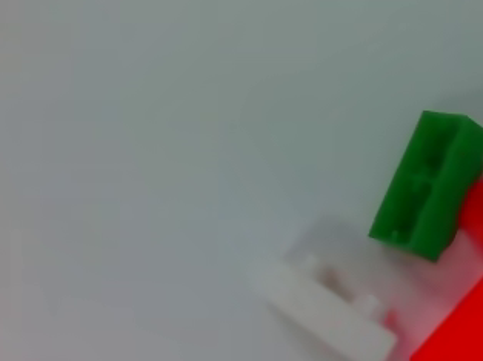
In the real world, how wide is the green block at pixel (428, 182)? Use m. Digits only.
0.016
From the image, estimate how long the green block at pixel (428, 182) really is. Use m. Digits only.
0.032
